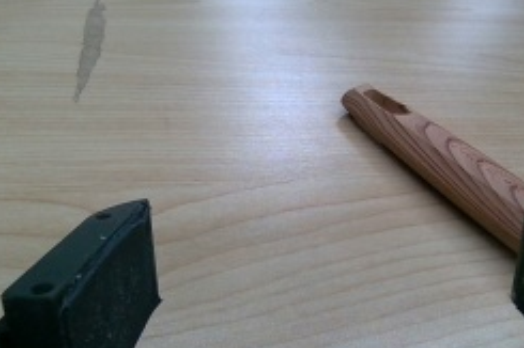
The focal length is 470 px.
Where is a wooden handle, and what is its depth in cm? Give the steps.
Pixel: (467, 176)
Edge pixels: (425, 179), (456, 138)
Apparent span = √((456 − 425)² + (179 − 138)²) = 51 px
Real span ≈ 1.8 cm
Distance from the camera = focal length × real span / apparent span = 470 × 1.8 / 51 = 16.6 cm
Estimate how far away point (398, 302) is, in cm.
14.1
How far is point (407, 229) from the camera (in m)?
0.16
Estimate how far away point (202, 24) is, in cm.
24.1
